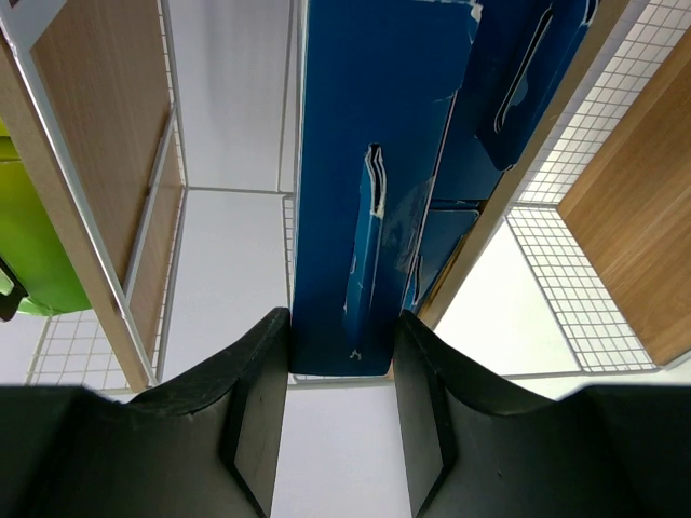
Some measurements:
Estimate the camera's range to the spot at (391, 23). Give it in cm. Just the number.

8.4

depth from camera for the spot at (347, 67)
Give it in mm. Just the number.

88

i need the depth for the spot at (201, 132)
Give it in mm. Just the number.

426

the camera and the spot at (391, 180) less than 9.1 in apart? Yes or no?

Yes.

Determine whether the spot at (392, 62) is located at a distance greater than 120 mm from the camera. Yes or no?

No.

